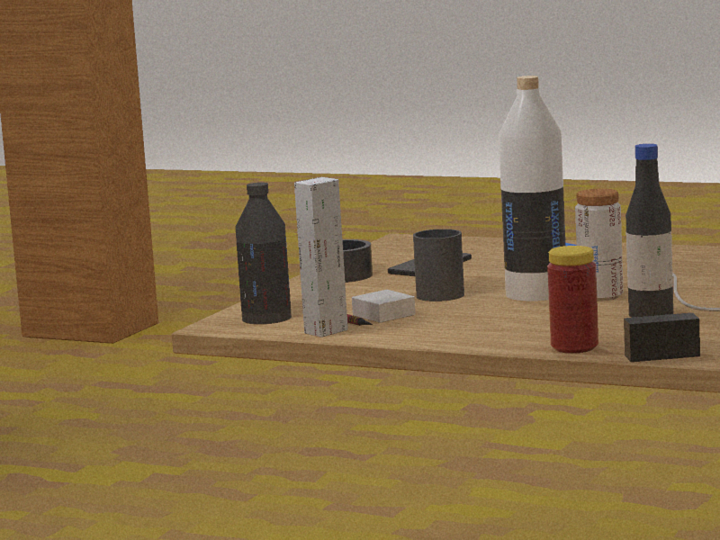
Query: For this image, determine the depth of the box seen at (320, 256). Tell me briefly.
Result: Estimated at 2.68 m.
Query: Any idea how far the jar seen at (572, 299) is from the box seen at (320, 256)? Tell me briefly.
Result: approx 0.36 m
Query: Which one is closer to the lens, pixel (439, 247) or pixel (623, 202), in this image? Answer in a sentence.
Result: It's pixel (439, 247).
Query: What's the as-the-crow-flies distance from pixel (630, 330) to the bottle seen at (530, 193)? Tell me briefly.
Result: roughly 0.39 m
Query: What is the depth value of the jar seen at (572, 299)? Tell me briefly.
Result: Depth: 2.52 m.
Query: Camera distance of the bottle seen at (530, 193)? Tell me briefly.
Result: Close to 2.80 m.
Query: How far off is pixel (546, 298) from whoever took this picture? Answer in a sentence.
Result: That's 2.84 m.
Query: Relative to the camera, is pixel (129, 237) nearer than pixel (539, 253)? (Y/N)
Result: N
